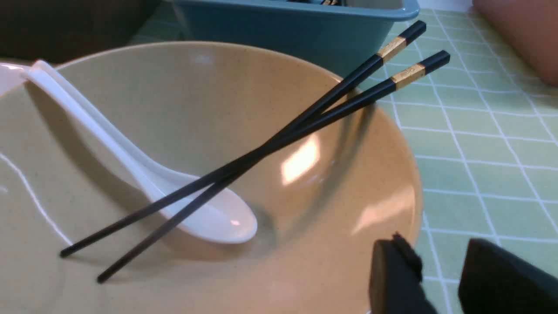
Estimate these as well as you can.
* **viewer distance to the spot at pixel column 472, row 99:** 37.0 centimetres
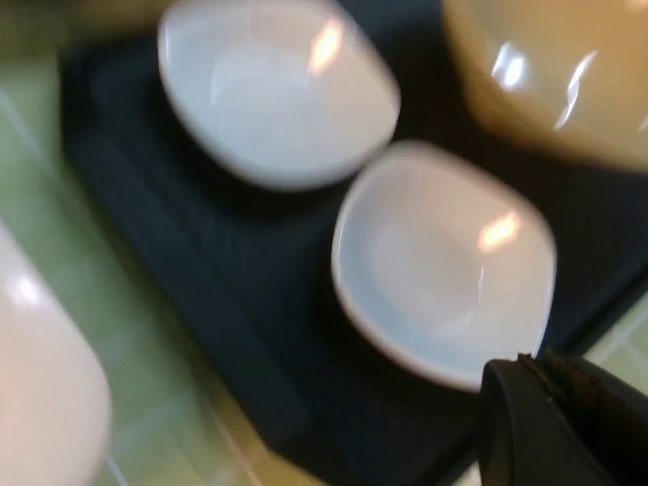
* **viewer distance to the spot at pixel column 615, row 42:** 44.9 centimetres
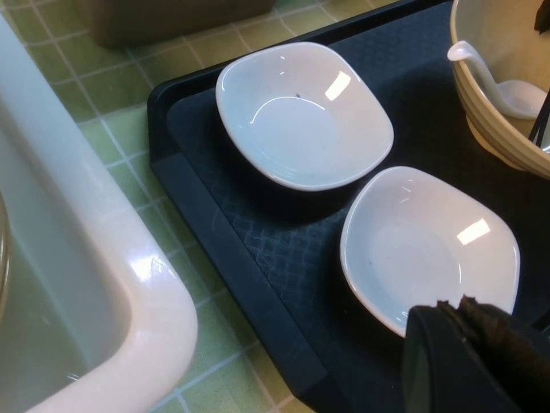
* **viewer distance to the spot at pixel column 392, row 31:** 49.3 centimetres
